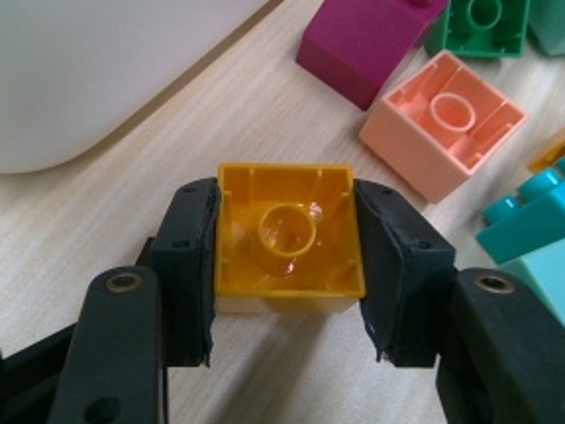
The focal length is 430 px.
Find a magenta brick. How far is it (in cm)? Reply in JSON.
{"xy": [383, 4], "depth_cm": 12.9}
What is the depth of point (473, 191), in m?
0.14
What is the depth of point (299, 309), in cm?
9.2
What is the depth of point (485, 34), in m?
0.16
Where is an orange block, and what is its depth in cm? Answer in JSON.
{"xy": [440, 122], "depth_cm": 11.9}
